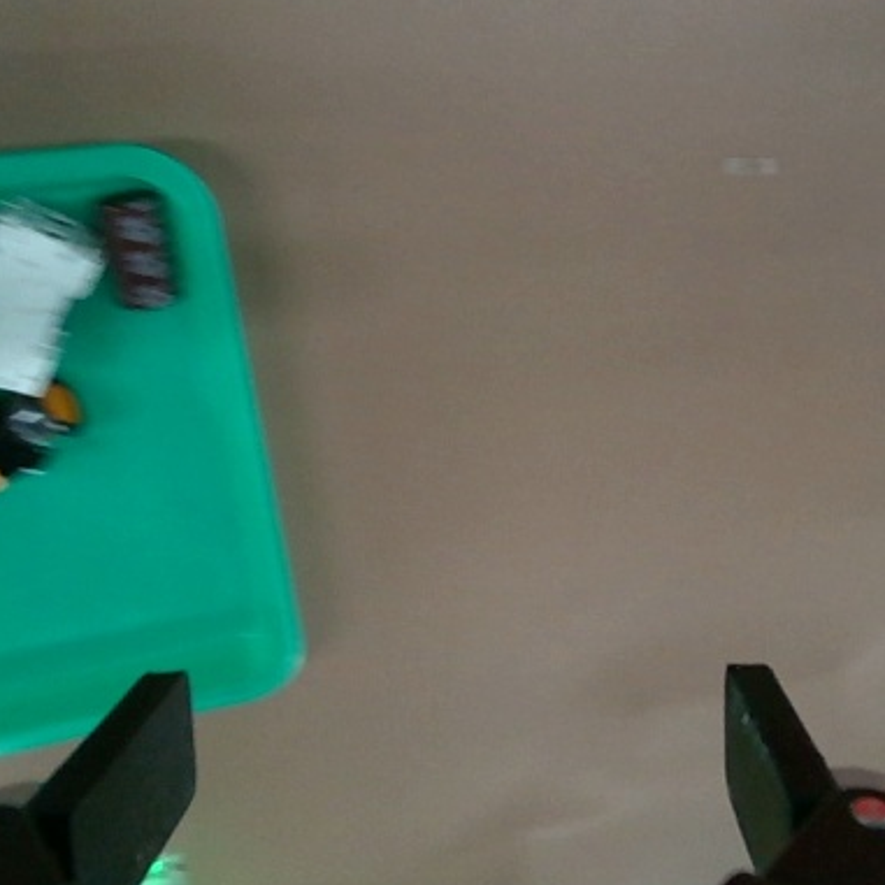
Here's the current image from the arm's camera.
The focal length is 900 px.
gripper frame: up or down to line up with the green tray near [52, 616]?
Shift down.
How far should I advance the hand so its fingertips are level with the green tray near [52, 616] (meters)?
Looks like 0.330m.
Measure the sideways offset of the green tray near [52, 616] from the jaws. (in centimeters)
Just about 25.5cm left.
